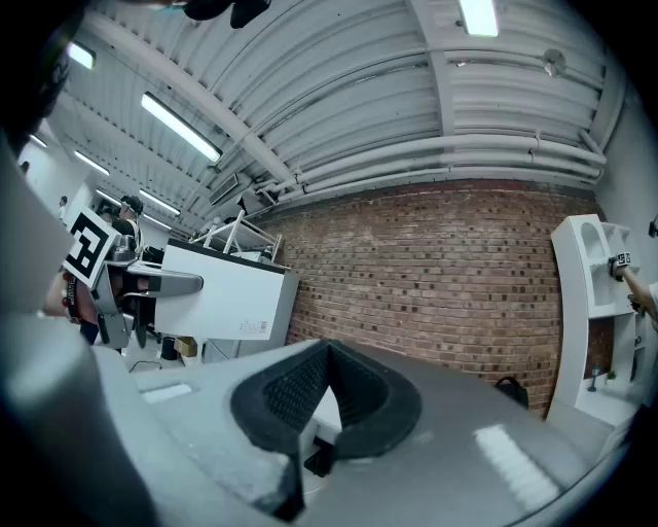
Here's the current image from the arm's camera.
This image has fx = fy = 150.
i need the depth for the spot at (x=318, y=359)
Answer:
Approximately 3.5 inches
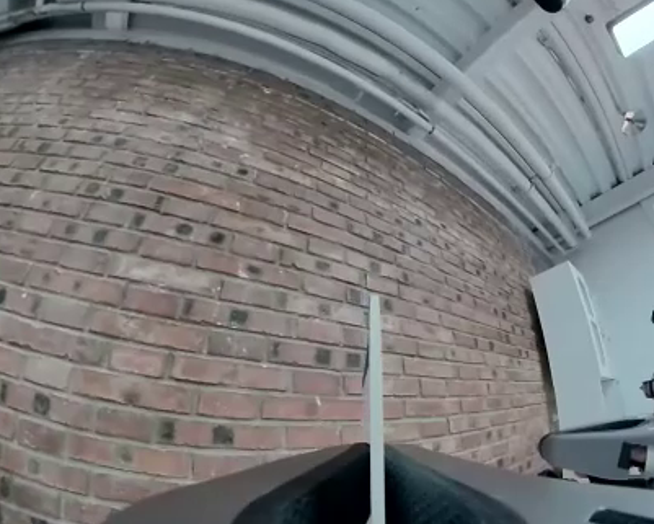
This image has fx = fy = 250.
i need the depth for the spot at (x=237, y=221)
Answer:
Approximately 24.9 inches
